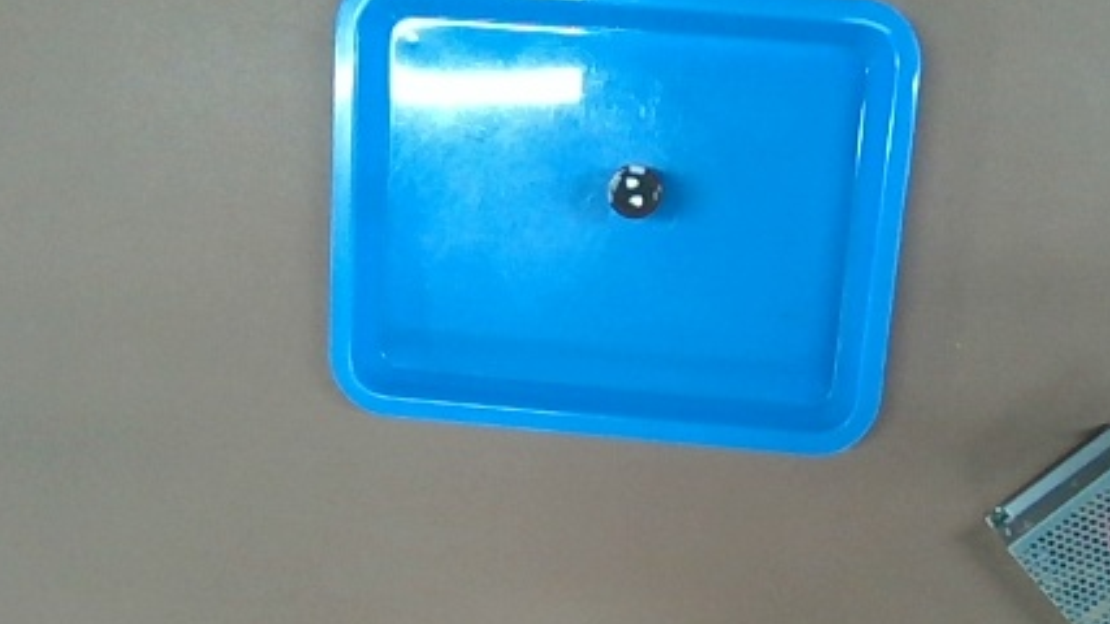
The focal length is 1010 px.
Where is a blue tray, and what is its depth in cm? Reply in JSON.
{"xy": [505, 292], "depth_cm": 62.6}
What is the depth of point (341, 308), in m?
0.61
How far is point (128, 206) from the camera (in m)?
0.63
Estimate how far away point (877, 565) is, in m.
0.65
